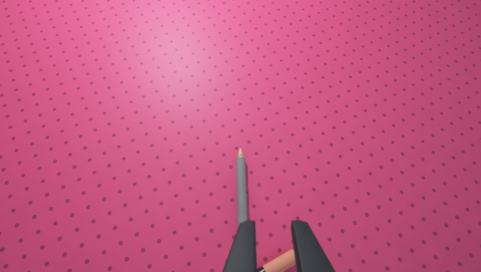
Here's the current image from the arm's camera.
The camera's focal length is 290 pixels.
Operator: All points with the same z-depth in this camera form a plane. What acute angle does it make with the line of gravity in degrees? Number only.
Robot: 64
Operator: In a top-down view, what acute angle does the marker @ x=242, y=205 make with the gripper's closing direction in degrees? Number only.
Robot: 88
